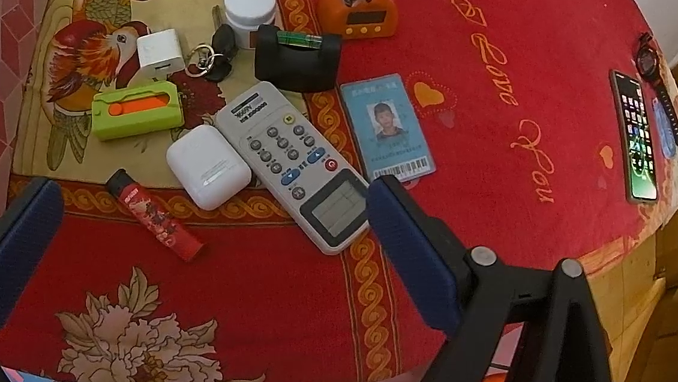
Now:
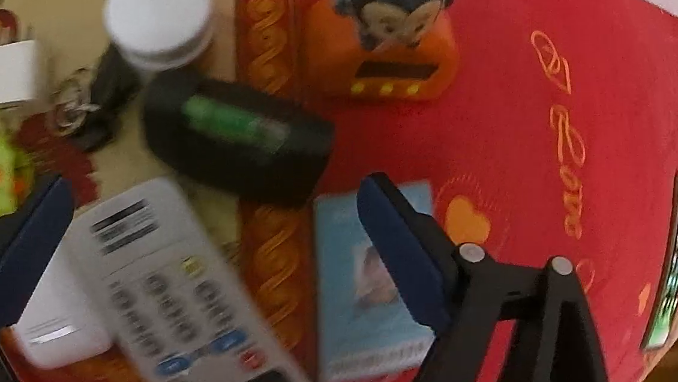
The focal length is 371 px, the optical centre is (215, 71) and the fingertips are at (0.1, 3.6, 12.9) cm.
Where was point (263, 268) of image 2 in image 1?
[323, 124]
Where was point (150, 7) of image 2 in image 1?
[247, 0]
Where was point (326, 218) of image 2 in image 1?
[348, 95]
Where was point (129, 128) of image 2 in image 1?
[236, 68]
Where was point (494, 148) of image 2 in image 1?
[435, 57]
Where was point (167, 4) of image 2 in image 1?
out of view
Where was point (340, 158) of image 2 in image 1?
[347, 66]
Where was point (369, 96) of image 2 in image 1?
[355, 36]
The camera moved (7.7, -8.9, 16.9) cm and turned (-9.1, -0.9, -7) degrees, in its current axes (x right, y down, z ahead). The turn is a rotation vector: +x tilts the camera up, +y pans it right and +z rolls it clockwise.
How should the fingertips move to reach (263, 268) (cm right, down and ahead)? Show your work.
In image 1: (323, 124)
Lens distortion: too large to triangulate
Depth ≈ 16.3 cm
Right of the camera ≈ 2.3 cm
Down from the camera ≈ 9.7 cm
From the fingertips = (right, down, depth) - fingertips = (2.3, 9.7, 16.3) - (0.1, 3.6, 12.9) = (2.2, 6.1, 3.4) cm
Between the fingers? no
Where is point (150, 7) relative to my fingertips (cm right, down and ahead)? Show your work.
In image 1: (247, 0)
Lens distortion: small
Corrected for the turn = (247, 0) rotated by (9.1, 0.9, 7) degrees = (267, -58)
Disparity in x = 267 - 150 = 117 px
Pixels from centre = 267 - 215 = 52 px
Depth = (focal length · move right - pixels from centre · move ahead) / disparity = (371 · 7.7 - 52 · 16.9) / 117 = (2856.7 - 878.8) / 117 = 1977.9 / 117 = 16.9 cm
Right of the camera = (x - centre x) · depth / focal length = (150 - 215) · 16.9 / 371 = -3.0 cm
Down from the camera = (y - centre y) · depth / focal length = (7 - 71) · 16.9 / 371 = -2.9 cm
From the fingertips = (right, down, depth) - fingertips = (-3.0, -2.9, 16.9) - (0.1, 3.6, 12.9) = (-3.1, -6.5, 4.0) cm
Between the fingers? no
